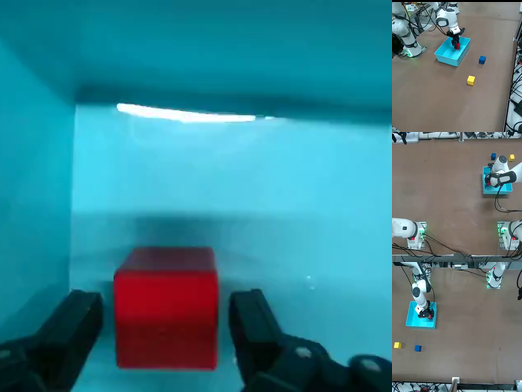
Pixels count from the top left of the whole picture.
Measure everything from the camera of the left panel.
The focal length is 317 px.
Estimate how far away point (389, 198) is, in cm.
19.0
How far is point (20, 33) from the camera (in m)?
0.120
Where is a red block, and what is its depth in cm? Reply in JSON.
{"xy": [166, 335], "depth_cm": 14.8}
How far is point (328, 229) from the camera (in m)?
0.192
